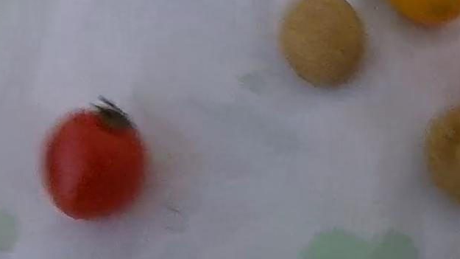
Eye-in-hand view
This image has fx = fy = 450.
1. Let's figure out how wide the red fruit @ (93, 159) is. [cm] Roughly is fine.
I'd put it at 3 cm.
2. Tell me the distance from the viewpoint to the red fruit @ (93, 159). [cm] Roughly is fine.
Roughly 10 cm from the viewpoint.
